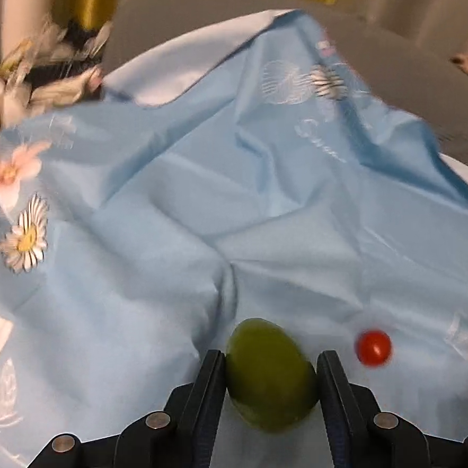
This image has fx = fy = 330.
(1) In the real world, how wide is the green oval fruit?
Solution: About 1.2 inches.
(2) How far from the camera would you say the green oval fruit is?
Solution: About 4.1 inches.
